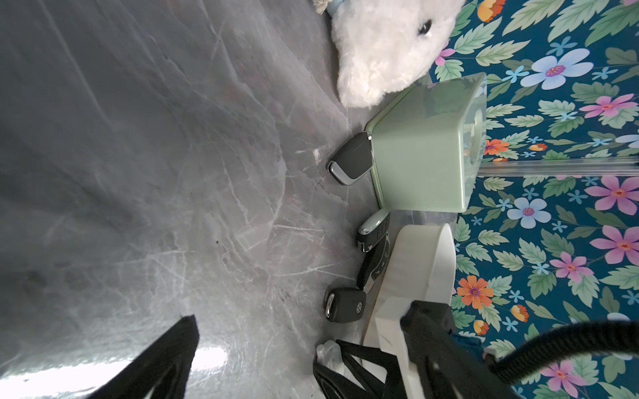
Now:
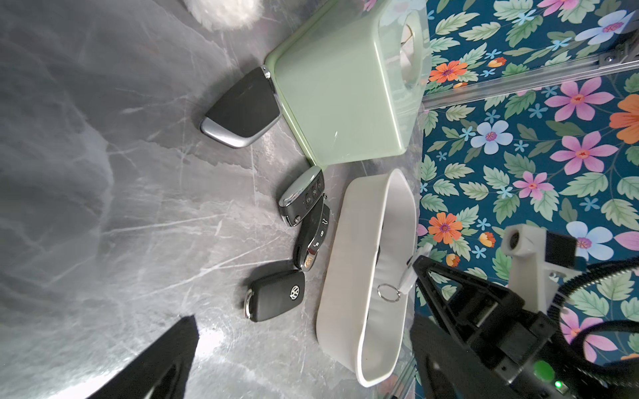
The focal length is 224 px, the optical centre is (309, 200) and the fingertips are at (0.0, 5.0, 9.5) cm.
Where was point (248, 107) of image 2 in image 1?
[356, 158]
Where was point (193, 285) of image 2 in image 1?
[302, 278]
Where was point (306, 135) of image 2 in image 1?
[382, 184]
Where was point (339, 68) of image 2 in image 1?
[426, 144]
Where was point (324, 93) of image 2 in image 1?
[409, 157]
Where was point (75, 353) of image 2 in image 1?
[246, 300]
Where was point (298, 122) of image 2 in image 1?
[379, 173]
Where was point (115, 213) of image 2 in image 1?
[280, 214]
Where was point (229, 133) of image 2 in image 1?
[344, 174]
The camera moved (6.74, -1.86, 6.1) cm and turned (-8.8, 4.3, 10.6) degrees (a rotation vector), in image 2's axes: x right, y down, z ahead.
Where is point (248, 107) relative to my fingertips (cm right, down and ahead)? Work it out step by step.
In image 1: (356, 158)
Lens distortion: small
With the camera's turn undone = (356, 158) rotated by (8.8, -4.3, -10.6) degrees = (328, 115)
Parallax in x = 328 - 248 = 80 px
Pixels from centre = 328 - 309 = 19 px
Depth = (focal length * move right - pixels from centre * move ahead) / parallax = (224 * 6.74 - 19 * 6.1) / 80 = (1509.76 - 115.9) / 80 = 1393.86 / 80 = 17.4 cm
Right of the camera: about -4.8 cm
Down from the camera: about -6.8 cm
From the fingertips = (right, down, depth) - fingertips = (-4.8, -6.8, 17.4) - (0.0, 5.0, 9.5) = (-4.8, -11.8, 7.9) cm
Between the fingers? no
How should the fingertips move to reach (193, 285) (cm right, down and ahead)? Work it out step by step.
In image 1: (302, 278)
Lens distortion: small
With the camera's turn undone = (302, 278) rotated by (8.8, -4.3, -10.6) degrees = (297, 243)
Parallax in x = 297 - 193 = 104 px
Pixels from centre = 297 - 309 = -12 px
Depth = (focal length * move right - pixels from centre * move ahead) / parallax = (224 * 6.74 - (-12) * 6.1) / 104 = (1509.76 - (-73.2)) / 104 = 1582.96 / 104 = 15.2 cm
Right of the camera: about -7.8 cm
Down from the camera: about 5.4 cm
From the fingertips = (right, down, depth) - fingertips = (-7.8, 5.4, 15.2) - (0.0, 5.0, 9.5) = (-7.8, 0.4, 5.7) cm
Between the fingers? no
